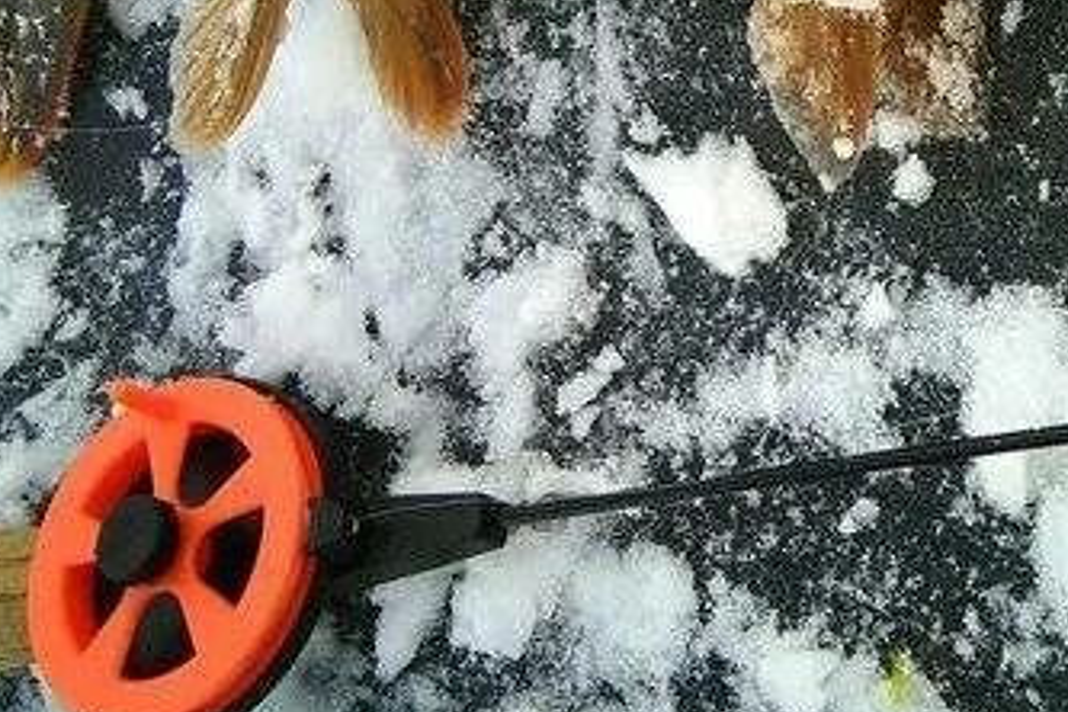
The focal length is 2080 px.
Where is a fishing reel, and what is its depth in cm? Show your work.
Location: (210, 553)
Endpoints: (30, 636), (479, 495)
Size in pixels = sqrt((479 - 30)^2 + (636 - 495)^2) = 471 px
Real size: about 9.8 cm
Distance from the camera = focal length * real size / size in pixels = 2080 * 9.8 / 471 = 43.3 cm
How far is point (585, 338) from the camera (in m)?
0.47
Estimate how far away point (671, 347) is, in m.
0.47
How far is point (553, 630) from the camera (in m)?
0.46
